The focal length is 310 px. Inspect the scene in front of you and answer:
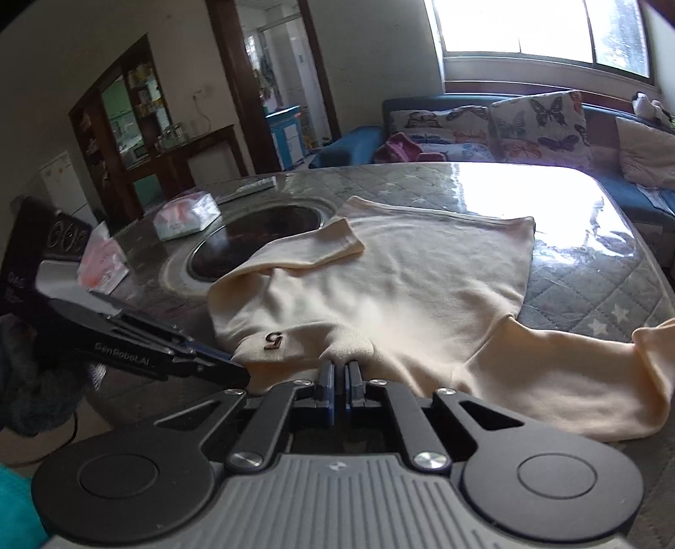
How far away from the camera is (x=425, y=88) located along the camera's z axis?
167.4 centimetres

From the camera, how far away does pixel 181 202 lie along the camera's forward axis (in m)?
0.57

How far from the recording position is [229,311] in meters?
0.33

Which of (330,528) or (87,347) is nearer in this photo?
(330,528)

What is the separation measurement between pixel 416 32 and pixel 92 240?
2062mm

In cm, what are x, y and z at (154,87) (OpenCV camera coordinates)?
(-199.7, -223.3, 244.7)

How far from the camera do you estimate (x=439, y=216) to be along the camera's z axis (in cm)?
41.5

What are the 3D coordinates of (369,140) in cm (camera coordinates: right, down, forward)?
(17.9, -84.0, 159.0)

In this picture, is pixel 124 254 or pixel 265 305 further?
pixel 124 254

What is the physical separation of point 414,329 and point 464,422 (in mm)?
195

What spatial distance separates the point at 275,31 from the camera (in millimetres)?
3109

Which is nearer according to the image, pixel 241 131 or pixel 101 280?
pixel 101 280

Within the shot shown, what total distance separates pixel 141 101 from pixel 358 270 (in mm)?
3729

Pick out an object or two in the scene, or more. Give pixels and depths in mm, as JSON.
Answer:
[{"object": "tissue pack", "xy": [186, 217], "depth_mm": 564}, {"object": "dark round inset", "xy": [257, 236], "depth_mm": 510}, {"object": "pink packet", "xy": [103, 265], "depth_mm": 473}]

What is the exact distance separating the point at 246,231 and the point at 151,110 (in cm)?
343.7

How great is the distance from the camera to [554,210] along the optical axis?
0.38 metres

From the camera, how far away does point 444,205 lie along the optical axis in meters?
0.45

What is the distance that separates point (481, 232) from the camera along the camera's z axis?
1.197 ft
